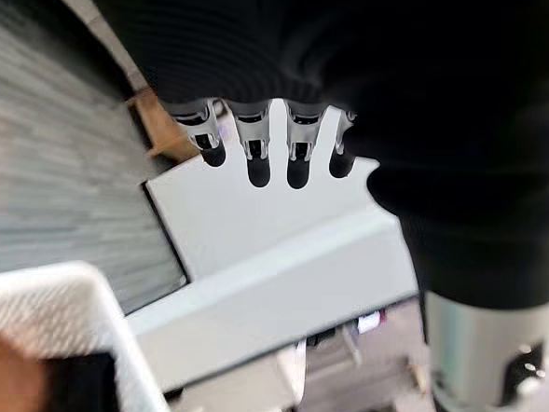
1. Of the two, point (263, 63) and point (70, 154), which one is farther back? Reply in plain English.
Point (70, 154) is the farther one.
2. What's the distance from my viewpoint to point (52, 220) (mm)? Reply in plain English.
About 954 mm.
3. How far off is point (85, 244) from point (52, 220) (mm)? Reply in plain English.
Close to 132 mm.
